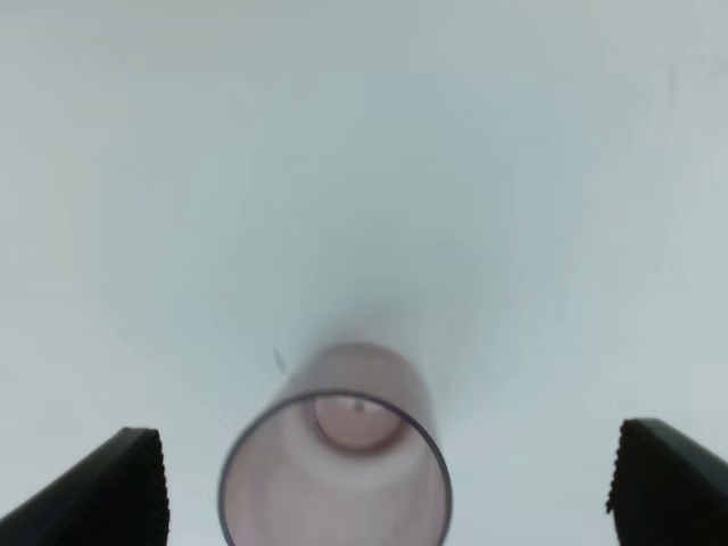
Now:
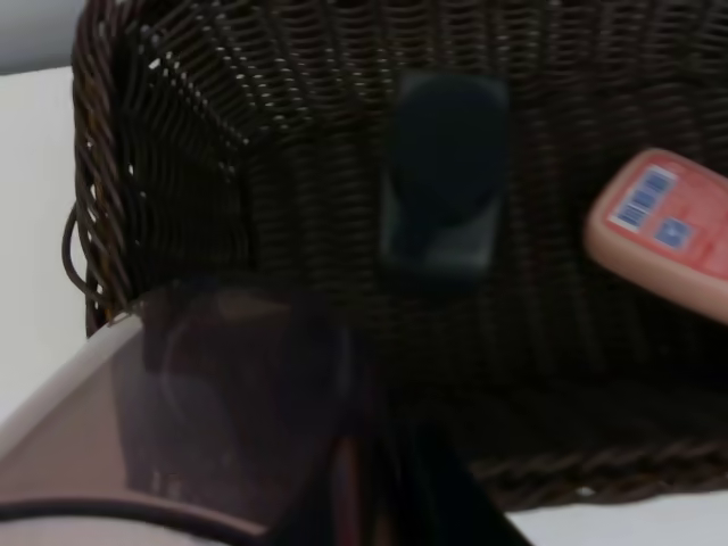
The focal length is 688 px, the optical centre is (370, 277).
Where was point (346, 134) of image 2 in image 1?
out of view
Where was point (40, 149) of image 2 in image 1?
out of view
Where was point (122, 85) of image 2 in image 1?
out of view
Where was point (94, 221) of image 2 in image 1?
out of view
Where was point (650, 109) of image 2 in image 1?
out of view
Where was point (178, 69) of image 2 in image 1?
out of view
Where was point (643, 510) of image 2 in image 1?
out of view
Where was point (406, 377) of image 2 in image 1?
out of view
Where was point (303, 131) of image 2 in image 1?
out of view
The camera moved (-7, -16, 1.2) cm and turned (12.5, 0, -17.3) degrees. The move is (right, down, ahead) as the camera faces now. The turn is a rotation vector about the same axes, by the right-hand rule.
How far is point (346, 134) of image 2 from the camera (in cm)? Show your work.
In image 1: out of view, so can't triangulate
Depth by eye ≈ 30.8 cm
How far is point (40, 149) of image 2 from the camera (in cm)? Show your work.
In image 1: out of view, so can't triangulate
Depth by eye ≈ 31.4 cm
